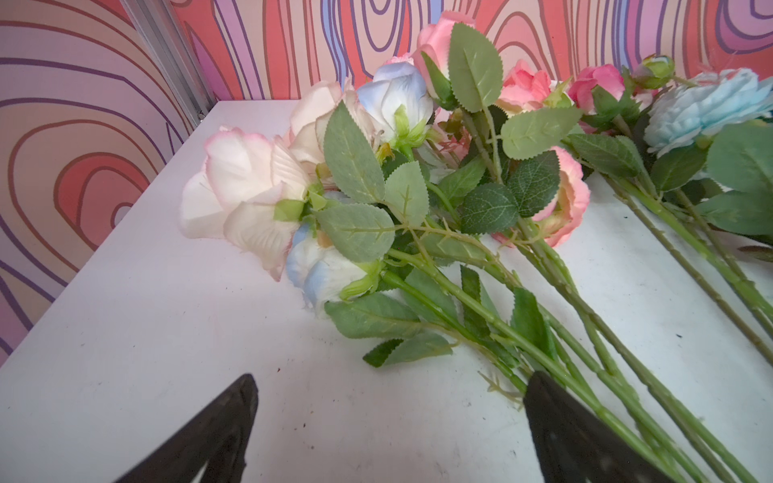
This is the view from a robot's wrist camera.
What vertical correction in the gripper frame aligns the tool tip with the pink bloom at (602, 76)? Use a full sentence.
The gripper's vertical error to the pink bloom at (602, 76), expressed in its own frame, is 10.1 cm up.
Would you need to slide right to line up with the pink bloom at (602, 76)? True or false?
true
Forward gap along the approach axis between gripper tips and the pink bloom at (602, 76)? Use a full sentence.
For the fingertips to be even with the pink bloom at (602, 76), the arm must advance 25.0 cm.
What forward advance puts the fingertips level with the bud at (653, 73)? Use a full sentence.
Only counting the approach direction, the bud at (653, 73) is forward of the fingertip plane by 23.4 cm.
